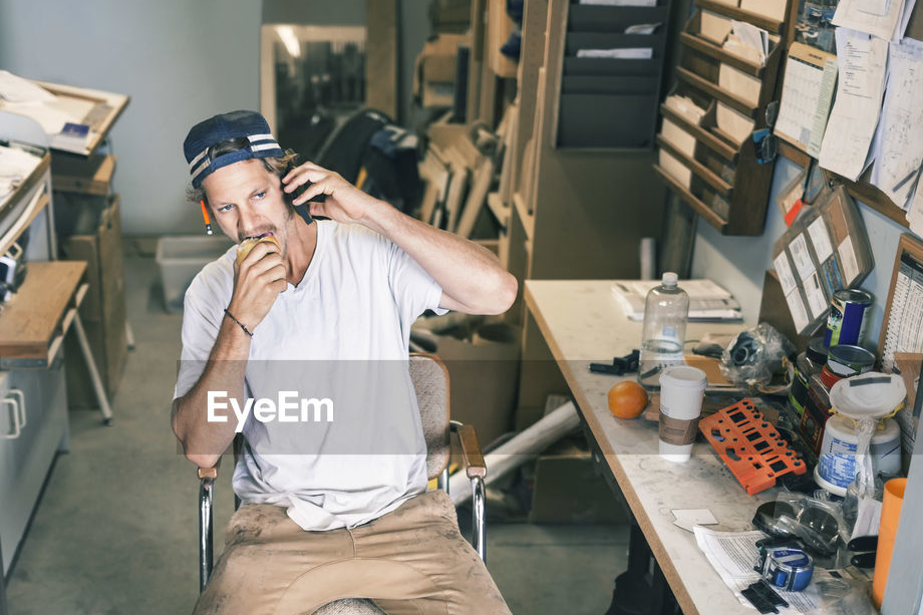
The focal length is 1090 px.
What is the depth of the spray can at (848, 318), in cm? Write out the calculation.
Edge pixels: (855, 288), (841, 344)
Actual span: about 11.3 cm
Apparent span = sqrt((855 - 841)^2 + (344 - 288)^2) = 58 px
Distance = focal length * actual span / apparent span = 1090 * 11.3 / 58 = 212.4 cm
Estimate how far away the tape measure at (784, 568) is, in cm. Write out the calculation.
Edge pixels: (762, 568), (813, 568)
Actual span: about 7.6 cm
Apparent span = 813 - 762 = 51 px
Distance = focal length * actual span / apparent span = 1090 * 7.6 / 51 = 162.4 cm
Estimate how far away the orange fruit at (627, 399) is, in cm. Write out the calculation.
Edge pixels: (607, 399), (648, 399)
Actual span: about 8.2 cm
Apparent span = 648 - 607 = 41 px
Distance = focal length * actual span / apparent span = 1090 * 8.2 / 41 = 218.0 cm
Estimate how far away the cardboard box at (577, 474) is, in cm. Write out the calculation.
Edge pixels: (529, 511), (625, 511)
Actual span: about 28.4 cm
Apparent span = 625 - 529 = 96 px
Distance = focal length * actual span / apparent span = 1090 * 28.4 / 96 = 322.5 cm
